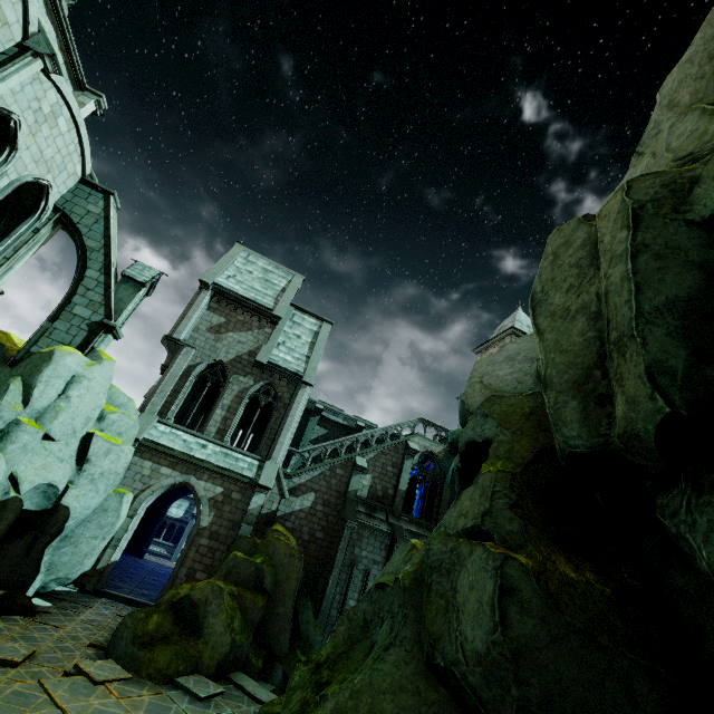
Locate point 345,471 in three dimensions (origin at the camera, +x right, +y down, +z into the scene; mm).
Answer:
(-725, 7077, 22094)

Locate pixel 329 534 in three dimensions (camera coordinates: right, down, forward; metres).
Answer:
(-1.56, 10.19, 20.44)

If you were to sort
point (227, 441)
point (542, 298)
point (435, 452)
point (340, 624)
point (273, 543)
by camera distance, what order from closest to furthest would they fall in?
point (542, 298), point (340, 624), point (273, 543), point (227, 441), point (435, 452)

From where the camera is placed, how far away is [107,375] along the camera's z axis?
47.0ft

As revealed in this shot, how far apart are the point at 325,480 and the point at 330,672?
558 inches

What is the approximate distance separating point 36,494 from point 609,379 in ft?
54.5

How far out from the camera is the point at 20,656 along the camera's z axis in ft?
28.0

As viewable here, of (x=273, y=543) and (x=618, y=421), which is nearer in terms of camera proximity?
(x=618, y=421)

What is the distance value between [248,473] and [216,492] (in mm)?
1695

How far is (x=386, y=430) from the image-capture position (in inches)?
947

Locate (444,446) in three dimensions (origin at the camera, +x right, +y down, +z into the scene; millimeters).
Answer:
(6137, 6293, 25016)

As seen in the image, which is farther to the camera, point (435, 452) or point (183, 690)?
point (435, 452)

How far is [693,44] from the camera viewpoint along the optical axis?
812 centimetres

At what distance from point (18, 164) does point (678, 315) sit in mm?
19998

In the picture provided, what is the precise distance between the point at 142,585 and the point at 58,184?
1935 centimetres

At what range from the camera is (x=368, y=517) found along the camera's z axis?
20594mm

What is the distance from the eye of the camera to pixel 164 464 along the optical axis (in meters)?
17.6

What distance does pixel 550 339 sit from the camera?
23.0 ft

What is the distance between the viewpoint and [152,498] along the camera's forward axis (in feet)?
55.8

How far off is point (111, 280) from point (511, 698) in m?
18.1

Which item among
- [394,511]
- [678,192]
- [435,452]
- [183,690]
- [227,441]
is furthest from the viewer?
[435,452]

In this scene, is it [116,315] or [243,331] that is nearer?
[116,315]

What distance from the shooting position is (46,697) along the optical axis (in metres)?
7.61
